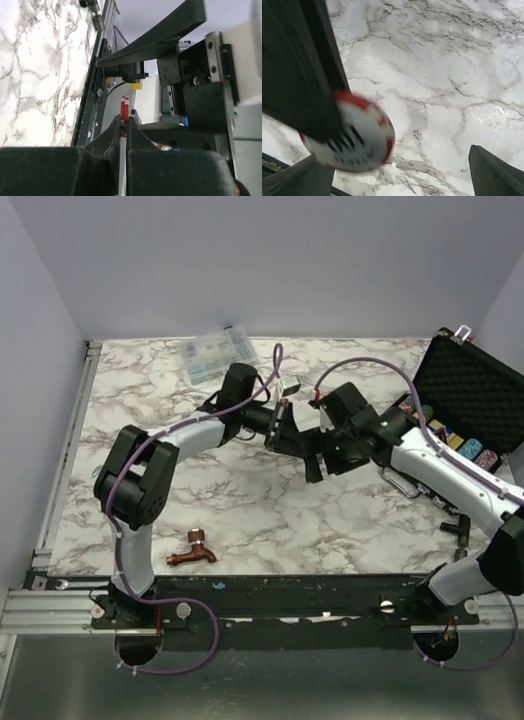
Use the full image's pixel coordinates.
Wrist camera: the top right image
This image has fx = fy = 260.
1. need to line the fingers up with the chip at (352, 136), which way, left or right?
left
